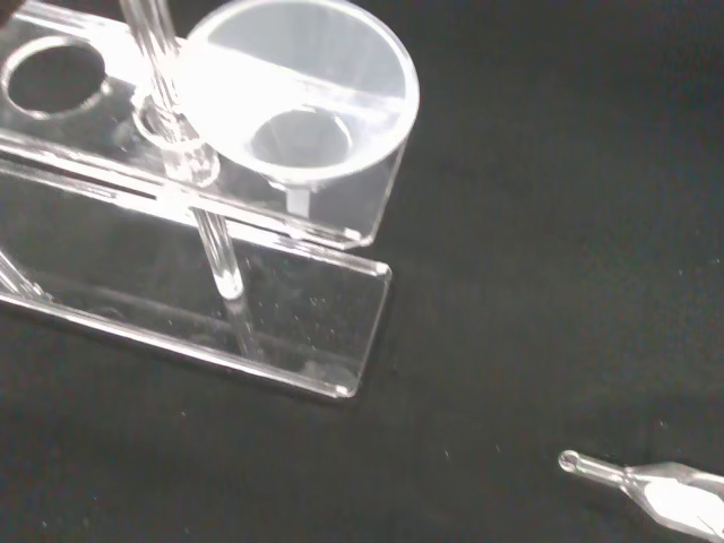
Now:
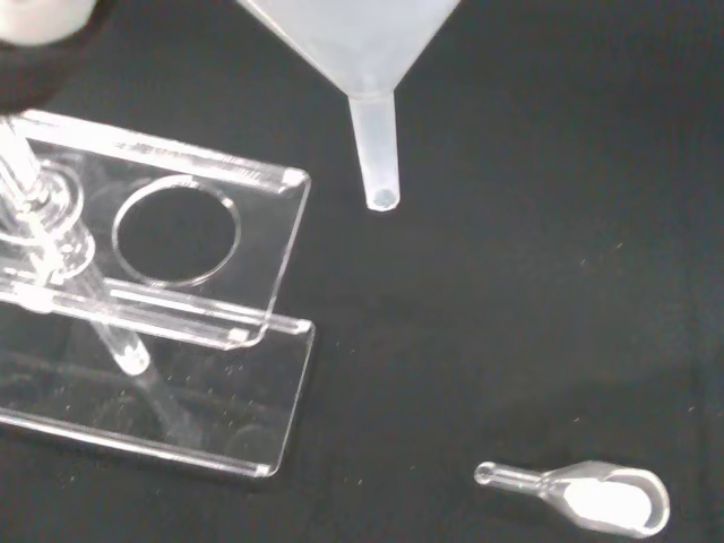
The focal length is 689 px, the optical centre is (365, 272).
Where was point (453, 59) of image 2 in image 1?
[566, 60]
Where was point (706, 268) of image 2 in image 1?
out of view
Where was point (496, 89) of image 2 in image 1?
[606, 93]
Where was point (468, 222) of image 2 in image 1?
[569, 217]
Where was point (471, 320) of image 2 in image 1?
[564, 310]
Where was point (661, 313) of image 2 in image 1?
out of view
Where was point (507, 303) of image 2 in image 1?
[601, 298]
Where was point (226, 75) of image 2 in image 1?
hidden
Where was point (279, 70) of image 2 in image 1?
hidden
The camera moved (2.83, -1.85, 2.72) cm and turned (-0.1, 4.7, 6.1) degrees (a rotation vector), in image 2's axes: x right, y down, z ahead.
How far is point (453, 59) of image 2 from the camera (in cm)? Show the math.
Match in image 1: (566, 60)
Lens distortion: small
Without the rotation = (566, 60) rotated by (0.1, -4.7, -6.1) degrees = (483, 46)
Shift in x = 483 - 453 = 30 px
Pixels from centre = 483 - 365 = 118 px
Depth = (focal length * move right - pixels from centre * move ahead) / shift = (689 * 2.83 - 118 * 2.72) / 30 = (1949.87 - 320.96) / 30 = 1628.91 / 30 = 54.3 cm
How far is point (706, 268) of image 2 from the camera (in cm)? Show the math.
Match in image 1: out of view, so can't triangulate
Estimated depth ~ 47.7 cm
